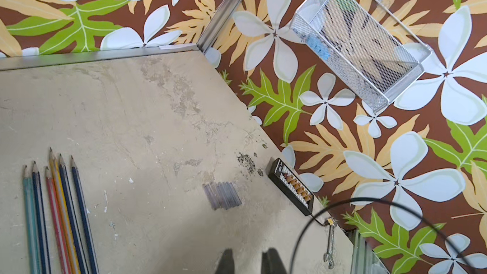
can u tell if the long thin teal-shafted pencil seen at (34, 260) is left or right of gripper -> left
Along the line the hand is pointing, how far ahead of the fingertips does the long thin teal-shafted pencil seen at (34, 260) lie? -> 111 mm
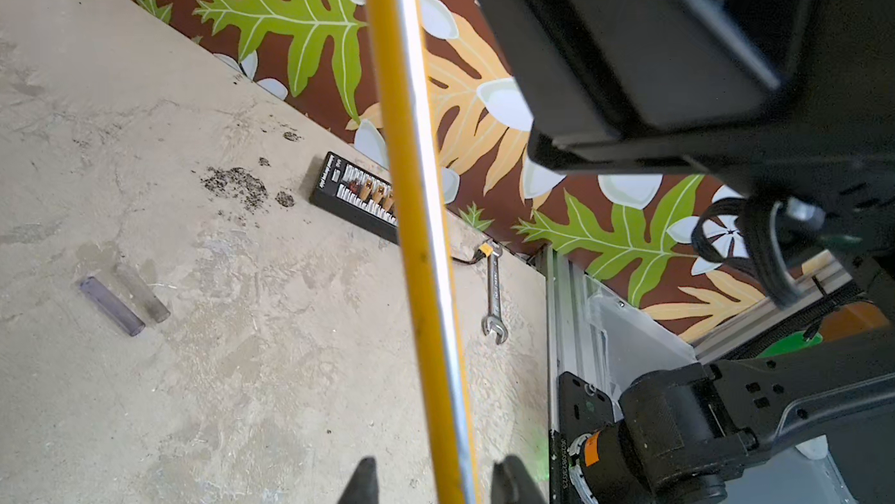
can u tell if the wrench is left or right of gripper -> right
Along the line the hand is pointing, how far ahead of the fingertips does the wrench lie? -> 322 mm
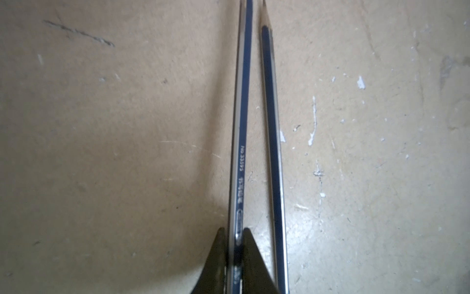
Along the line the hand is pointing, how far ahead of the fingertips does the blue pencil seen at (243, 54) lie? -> 46 mm
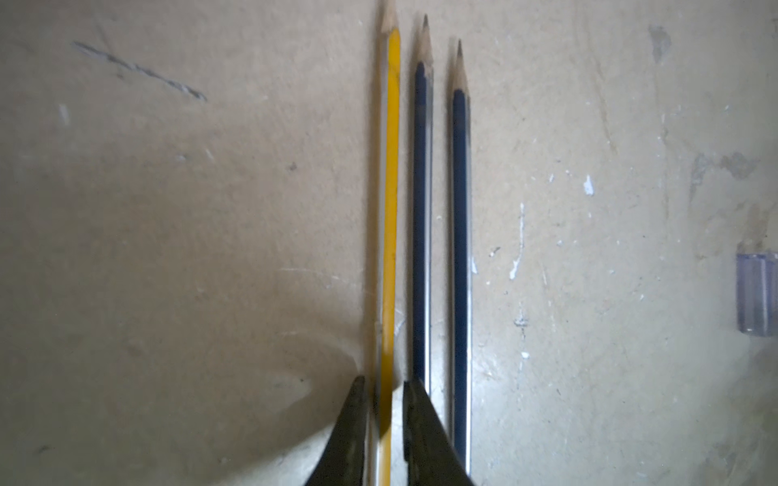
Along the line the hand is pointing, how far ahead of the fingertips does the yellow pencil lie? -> 54 mm
